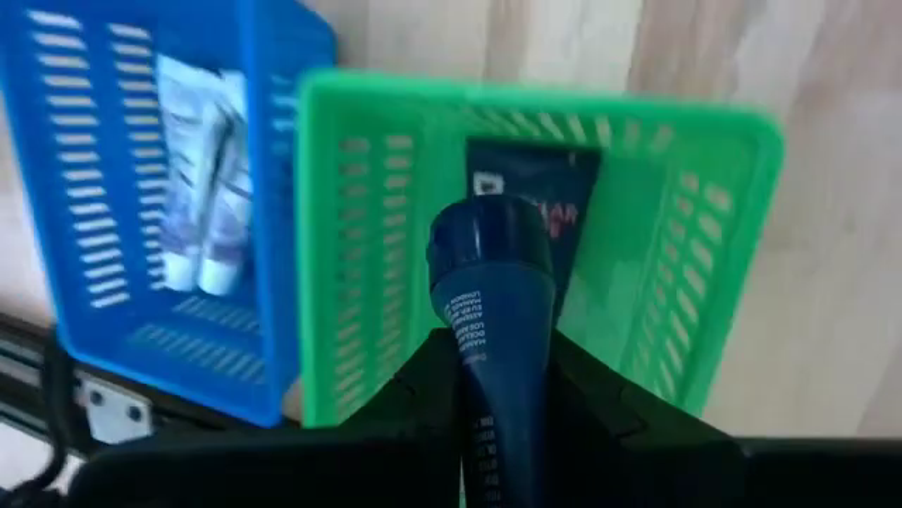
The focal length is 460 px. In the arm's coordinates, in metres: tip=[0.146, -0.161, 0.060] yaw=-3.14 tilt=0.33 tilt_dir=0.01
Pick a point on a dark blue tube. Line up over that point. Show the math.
Dark blue tube: pixel (485, 247)
Spot straight below the gripper: (547, 240)
Offset right in the picture ≈ 0.001 m
Offset up in the picture ≈ 0.027 m
Picture right, in the arm's axes = (cos(yaw), sin(yaw)) = (cos(-3.14), sin(-3.14)) = (-1.000, -0.002)
Picture up, in the arm's axes = (-sin(yaw), cos(yaw)) = (0.002, -1.000)
Move = offset right × picture right + offset up × picture up = 0.001 × (-1.000, -0.002) + 0.027 × (0.002, -1.000) = (-0.001, -0.027) m
New position = tip + move = (0.146, -0.161) + (-0.001, -0.027) = (0.145, -0.188) m
Distance to move = √((-0.001)² + (-0.027)²) = 0.027 m
Lined up before the move (within 0.02 m)? 0.027 ≥ 0.02, so no
